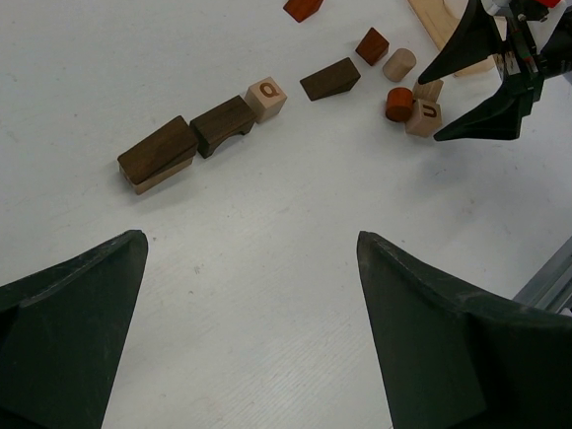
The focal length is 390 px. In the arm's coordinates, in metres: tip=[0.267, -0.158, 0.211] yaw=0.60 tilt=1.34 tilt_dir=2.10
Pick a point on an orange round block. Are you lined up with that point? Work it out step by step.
Orange round block: pixel (399, 107)
Going straight down, the gripper lands at: (189, 314)
Gap right in the picture ≈ 0.215 m
Gap up in the picture ≈ 0.236 m
Picture right, in the arm's axes = (cos(yaw), sin(yaw)) = (cos(0.60), sin(0.60)) = (0.825, 0.565)
Picture up, in the arm's axes = (-sin(yaw), cos(yaw)) = (-0.565, 0.825)
Move = gap right × picture right + gap up × picture up = 0.215 × (0.825, 0.565) + 0.236 × (-0.565, 0.825) = (0.044, 0.316) m
New position = tip + move = (0.267, -0.158) + (0.044, 0.316) = (0.311, 0.158) m
Length of the move = √(0.044² + 0.316²) = 0.319 m
Lined up (within 0.02 m)? 0.319 ≥ 0.02, so no
